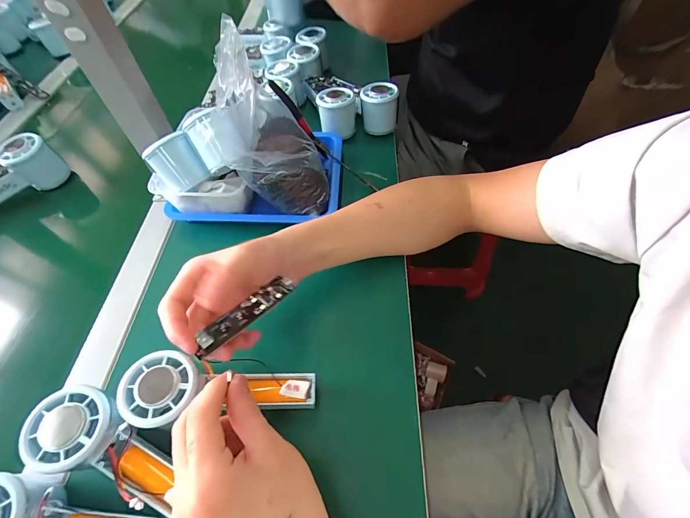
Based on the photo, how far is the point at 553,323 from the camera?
3.256 ft

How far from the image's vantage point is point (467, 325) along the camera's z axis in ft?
3.476

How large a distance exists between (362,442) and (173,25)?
1.741 meters

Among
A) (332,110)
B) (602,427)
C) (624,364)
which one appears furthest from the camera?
(332,110)

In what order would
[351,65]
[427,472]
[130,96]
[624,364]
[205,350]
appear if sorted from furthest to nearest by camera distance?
[351,65] > [427,472] > [130,96] > [624,364] > [205,350]

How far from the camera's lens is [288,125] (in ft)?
1.359

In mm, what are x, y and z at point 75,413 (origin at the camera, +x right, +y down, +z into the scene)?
(-204, 117, 249)

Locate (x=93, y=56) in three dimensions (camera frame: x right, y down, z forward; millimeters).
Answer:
(-248, -200, 323)

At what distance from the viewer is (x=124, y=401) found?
253mm

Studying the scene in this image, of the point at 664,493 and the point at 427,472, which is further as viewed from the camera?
the point at 427,472

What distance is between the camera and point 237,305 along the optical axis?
0.267 meters

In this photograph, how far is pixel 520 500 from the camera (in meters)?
0.392

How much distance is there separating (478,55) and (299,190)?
1.282 ft

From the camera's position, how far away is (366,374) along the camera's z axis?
0.325m

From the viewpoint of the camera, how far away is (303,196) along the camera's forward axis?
1.265 feet

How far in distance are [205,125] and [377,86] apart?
0.980ft

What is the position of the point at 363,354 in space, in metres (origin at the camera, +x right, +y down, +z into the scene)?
(0.019, 0.099, 0.339)

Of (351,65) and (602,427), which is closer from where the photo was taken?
(602,427)

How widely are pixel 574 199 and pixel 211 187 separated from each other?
0.374m

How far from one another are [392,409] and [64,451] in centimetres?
25.6

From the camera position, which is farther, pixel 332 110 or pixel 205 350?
pixel 332 110

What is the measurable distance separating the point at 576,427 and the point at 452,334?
653mm

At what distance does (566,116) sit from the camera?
0.621m
